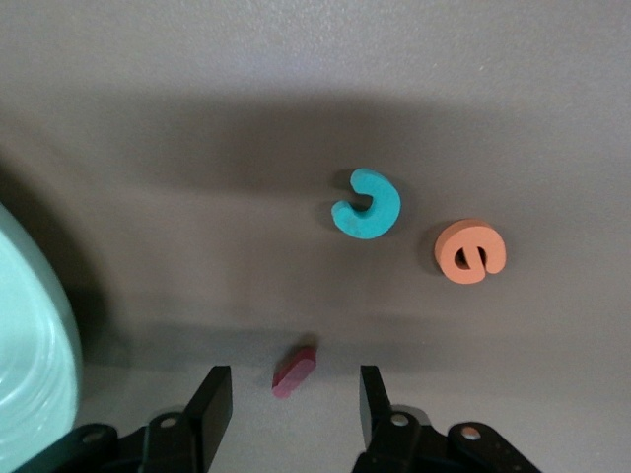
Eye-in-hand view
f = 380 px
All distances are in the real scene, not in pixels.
Prompt: What's the length of the vector from the point at [174, 316] to the point at [468, 131]?
Response: Approximately 5.5 in

Prompt: I'm trying to tell which is farther from the camera, the point at [468, 131] or the point at [174, 316].
Response: The point at [174, 316]

Prompt: Report the depth value at the point at [362, 372].
Response: Approximately 5.9 in

Prompt: So how far is the point at [493, 24] from the point at [69, 324]?
Response: Approximately 7.0 in

Prompt: What's the distance to the point at [69, 324] from the camera position?
Response: Approximately 5.4 in

Prompt: does the point at [289, 162] exceed 3.7 in in distance from the camera
True or false?
Response: True

